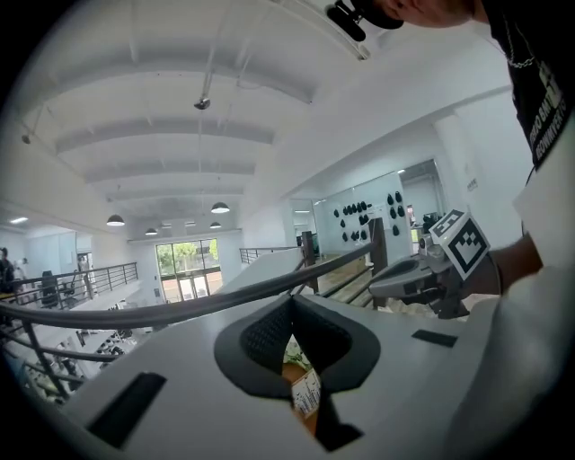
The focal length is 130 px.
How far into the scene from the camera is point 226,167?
3.849 m

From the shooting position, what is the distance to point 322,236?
4.328m

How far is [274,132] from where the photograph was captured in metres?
2.929

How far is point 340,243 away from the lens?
4.066 meters

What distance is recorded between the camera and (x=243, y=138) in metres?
2.720

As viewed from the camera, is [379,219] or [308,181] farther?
[308,181]

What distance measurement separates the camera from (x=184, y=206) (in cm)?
489.6

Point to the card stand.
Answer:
[306,393]

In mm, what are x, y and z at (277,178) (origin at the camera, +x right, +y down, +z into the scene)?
(-300, -1248, 3186)

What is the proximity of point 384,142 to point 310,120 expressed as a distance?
1.369m

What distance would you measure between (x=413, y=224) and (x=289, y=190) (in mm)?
5904

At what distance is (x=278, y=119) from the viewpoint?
98.74 inches

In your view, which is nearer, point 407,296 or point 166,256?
point 407,296

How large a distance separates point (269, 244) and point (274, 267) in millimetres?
2163

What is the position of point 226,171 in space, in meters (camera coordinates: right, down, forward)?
(-1.968, -1.835, 3.859)

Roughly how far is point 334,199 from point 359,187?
906 millimetres

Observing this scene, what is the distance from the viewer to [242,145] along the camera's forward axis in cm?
314.8

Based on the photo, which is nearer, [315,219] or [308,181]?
[308,181]
